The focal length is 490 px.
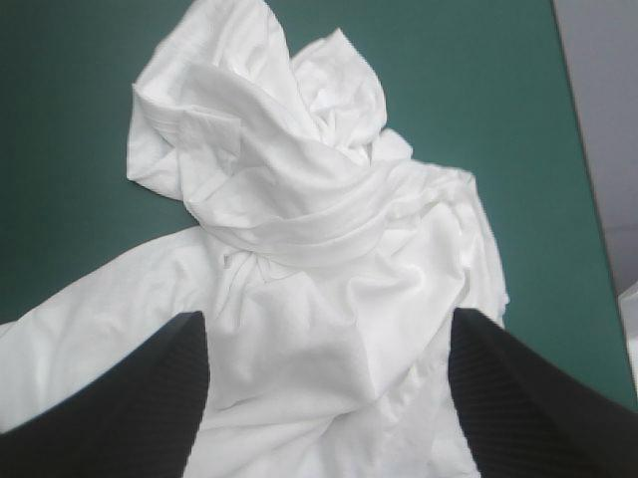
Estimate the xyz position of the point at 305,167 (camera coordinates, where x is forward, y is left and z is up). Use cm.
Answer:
(30.3, 0.8, 3.0)

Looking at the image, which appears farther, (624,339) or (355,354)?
(624,339)

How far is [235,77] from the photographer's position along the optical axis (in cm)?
30.7

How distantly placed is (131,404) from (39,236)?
0.245 meters

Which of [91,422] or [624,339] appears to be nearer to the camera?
[91,422]

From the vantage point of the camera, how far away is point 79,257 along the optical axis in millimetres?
288

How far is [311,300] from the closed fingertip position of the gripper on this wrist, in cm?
15.7

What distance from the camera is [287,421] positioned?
0.277 meters

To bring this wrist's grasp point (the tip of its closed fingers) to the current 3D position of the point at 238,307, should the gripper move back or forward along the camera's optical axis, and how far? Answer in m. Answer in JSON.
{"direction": "forward", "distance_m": 0.164}

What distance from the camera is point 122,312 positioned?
0.286 meters

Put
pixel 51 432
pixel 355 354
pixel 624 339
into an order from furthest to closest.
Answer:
pixel 624 339 > pixel 355 354 > pixel 51 432

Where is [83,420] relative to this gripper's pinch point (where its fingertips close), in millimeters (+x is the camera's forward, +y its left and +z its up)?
(-48, 37, 1)

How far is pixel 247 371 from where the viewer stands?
0.275 m

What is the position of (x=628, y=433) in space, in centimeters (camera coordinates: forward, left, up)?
(6.8, -4.3, -3.0)

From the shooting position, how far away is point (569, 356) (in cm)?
33.3

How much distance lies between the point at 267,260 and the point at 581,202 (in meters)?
0.227

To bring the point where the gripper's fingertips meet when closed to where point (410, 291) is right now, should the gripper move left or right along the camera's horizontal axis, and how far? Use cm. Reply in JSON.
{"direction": "right", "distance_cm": 5.6}

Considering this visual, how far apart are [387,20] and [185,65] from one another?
0.143 meters

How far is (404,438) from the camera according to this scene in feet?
0.959

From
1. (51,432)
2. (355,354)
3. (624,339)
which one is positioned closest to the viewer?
(51,432)

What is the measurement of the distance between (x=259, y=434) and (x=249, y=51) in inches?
9.22

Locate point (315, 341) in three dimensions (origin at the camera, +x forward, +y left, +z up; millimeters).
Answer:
(269, 2, -68)

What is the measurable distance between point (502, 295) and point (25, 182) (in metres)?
0.304

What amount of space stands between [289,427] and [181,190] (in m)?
0.153

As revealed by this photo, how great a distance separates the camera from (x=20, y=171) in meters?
0.291

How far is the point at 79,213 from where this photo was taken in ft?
0.959

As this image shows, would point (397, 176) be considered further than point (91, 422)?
Yes
